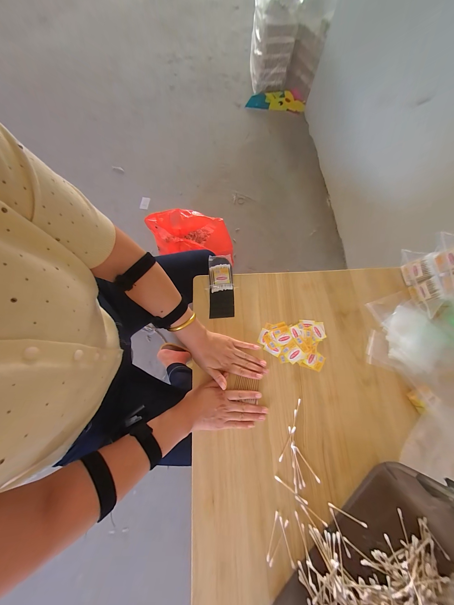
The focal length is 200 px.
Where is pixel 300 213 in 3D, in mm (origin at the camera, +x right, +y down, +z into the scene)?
(431, -523, 1191)

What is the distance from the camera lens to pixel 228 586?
1.149 ft

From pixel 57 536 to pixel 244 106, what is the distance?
6.822 feet

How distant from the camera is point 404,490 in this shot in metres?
0.381

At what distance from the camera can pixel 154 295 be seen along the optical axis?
355mm

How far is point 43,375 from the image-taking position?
0.181 m

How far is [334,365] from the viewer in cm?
46.6

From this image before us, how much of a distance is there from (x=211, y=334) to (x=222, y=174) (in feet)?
4.205

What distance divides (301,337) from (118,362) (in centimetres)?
39.2

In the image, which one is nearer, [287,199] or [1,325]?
[1,325]

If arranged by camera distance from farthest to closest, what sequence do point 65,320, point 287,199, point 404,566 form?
1. point 287,199
2. point 404,566
3. point 65,320

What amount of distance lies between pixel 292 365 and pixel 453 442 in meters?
0.325

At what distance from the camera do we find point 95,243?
0.256 meters

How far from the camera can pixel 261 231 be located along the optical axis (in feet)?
3.909

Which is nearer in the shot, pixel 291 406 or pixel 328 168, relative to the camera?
pixel 291 406

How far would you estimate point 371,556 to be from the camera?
35.6 centimetres

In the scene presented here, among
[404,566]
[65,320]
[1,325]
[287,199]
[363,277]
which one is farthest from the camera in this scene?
[287,199]

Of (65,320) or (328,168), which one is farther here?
(328,168)

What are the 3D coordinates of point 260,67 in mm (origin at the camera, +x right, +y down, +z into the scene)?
(222, -1574, 1352)

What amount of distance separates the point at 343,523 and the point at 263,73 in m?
2.230

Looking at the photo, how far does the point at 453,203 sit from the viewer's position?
926 mm

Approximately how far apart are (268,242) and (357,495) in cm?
105.7

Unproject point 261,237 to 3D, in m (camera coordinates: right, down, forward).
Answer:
(0.200, -0.381, 1.183)
